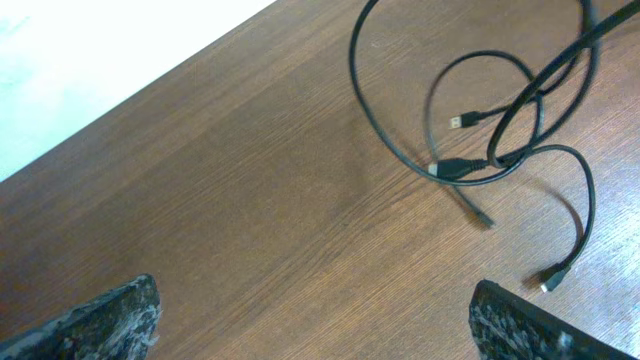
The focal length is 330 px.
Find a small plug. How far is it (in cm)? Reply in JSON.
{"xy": [450, 169], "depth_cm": 42.3}
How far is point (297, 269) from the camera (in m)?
0.411
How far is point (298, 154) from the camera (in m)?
0.466
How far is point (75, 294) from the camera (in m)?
0.446
